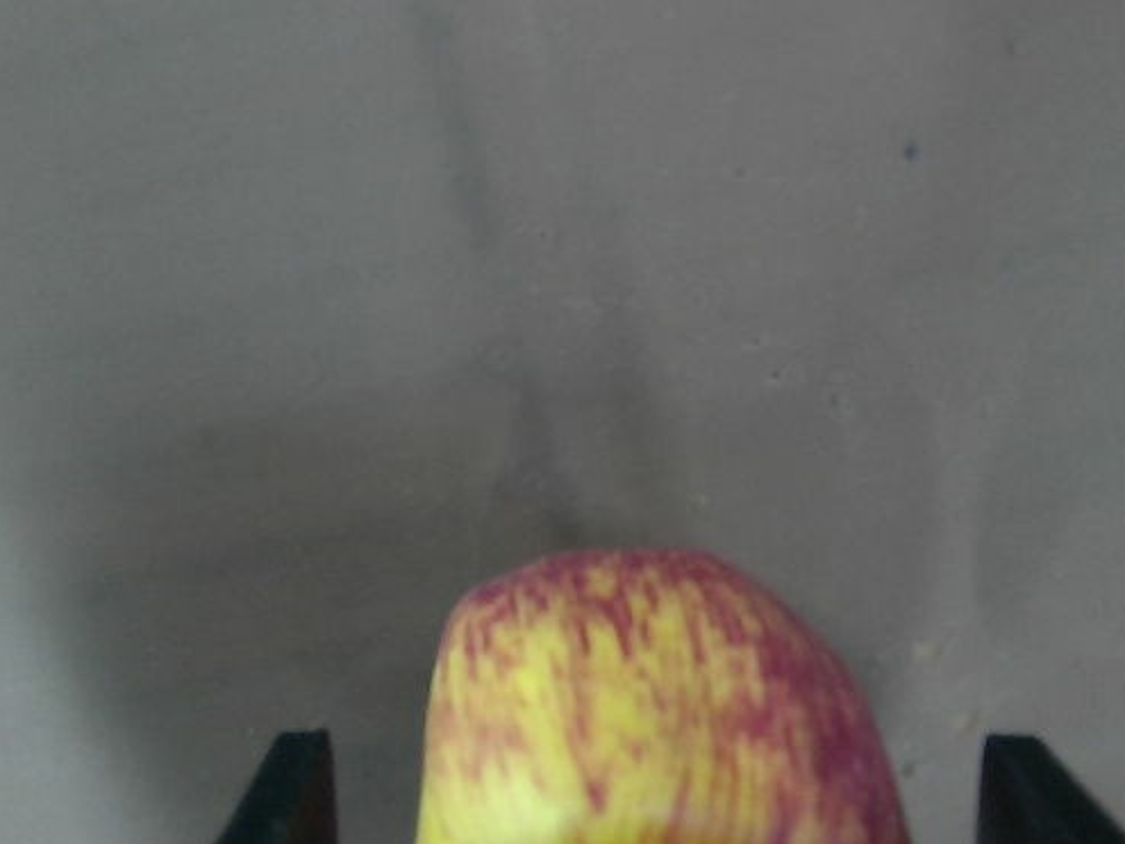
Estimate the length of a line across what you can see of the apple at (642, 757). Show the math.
Physical span ≈ 6.3 cm
Opposite edges: (426, 757), (885, 757)
Span in the image = 885 − 426 = 459 px
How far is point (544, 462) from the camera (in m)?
0.17
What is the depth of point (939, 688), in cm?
17.3
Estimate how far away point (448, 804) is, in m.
0.13
